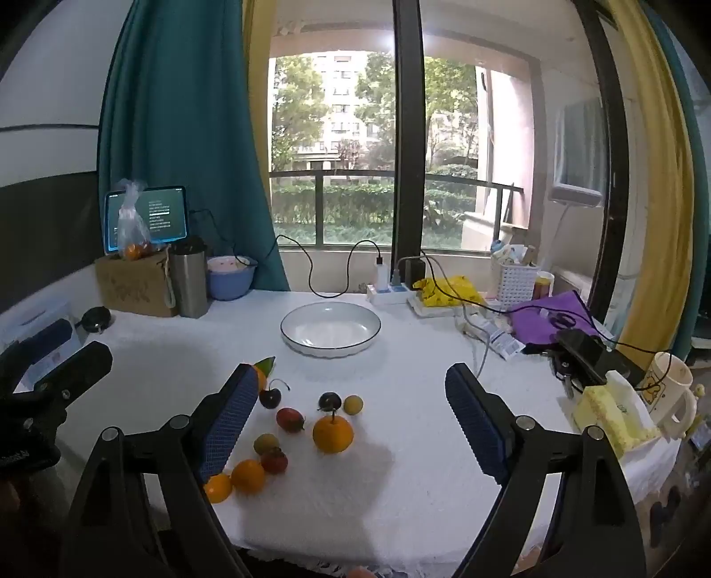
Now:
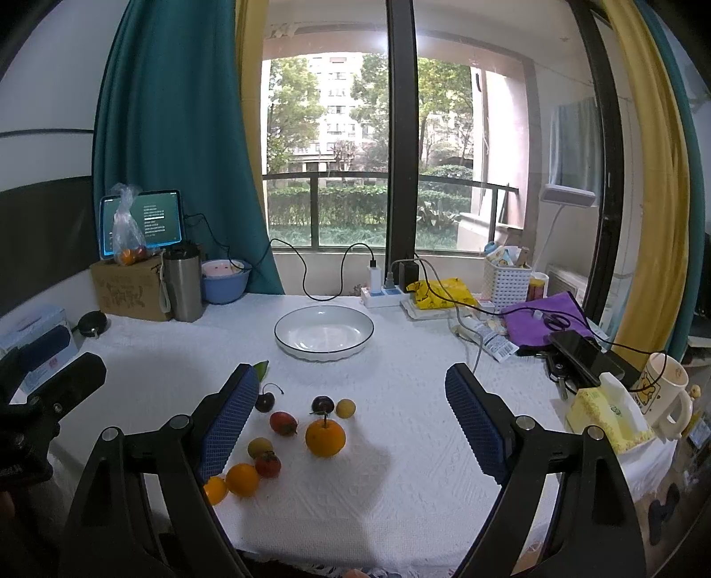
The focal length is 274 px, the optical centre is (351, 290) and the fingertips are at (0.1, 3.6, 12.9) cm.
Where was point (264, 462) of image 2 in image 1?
[271, 459]
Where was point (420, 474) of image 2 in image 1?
[429, 471]
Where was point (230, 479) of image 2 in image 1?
[236, 475]
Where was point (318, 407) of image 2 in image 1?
[325, 404]
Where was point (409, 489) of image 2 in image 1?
[418, 486]
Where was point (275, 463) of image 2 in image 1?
[282, 459]
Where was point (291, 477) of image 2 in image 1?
[298, 474]
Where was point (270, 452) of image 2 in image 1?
[277, 448]
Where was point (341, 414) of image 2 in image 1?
[348, 410]
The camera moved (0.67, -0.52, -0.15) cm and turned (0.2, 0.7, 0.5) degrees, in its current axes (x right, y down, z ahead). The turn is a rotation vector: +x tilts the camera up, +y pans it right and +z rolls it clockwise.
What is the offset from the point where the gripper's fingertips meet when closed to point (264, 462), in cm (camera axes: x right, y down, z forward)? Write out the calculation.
Match in image 1: (271, 459)
Lens distortion: too large to triangulate
Depth by eye ≈ 22.0 cm
Right of the camera ≈ -8.6 cm
Down from the camera ≈ 16.9 cm
Offset = (right, down, depth) - fingertips = (-8.6, 16.9, 22.0) - (0.1, 3.6, 12.9) = (-8.7, 13.3, 9.1) cm
Would the fingertips close on that exact spot? no
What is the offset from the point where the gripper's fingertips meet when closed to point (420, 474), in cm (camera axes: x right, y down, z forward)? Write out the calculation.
Match in image 1: (429, 471)
Lens distortion: too large to triangulate
Depth by eye ≈ 23.1 cm
Right of the camera ≈ 7.1 cm
Down from the camera ≈ 19.1 cm
Offset = (right, down, depth) - fingertips = (7.1, 19.1, 23.1) - (0.1, 3.6, 12.9) = (7.0, 15.5, 10.2) cm
Would the fingertips close on that exact spot? no
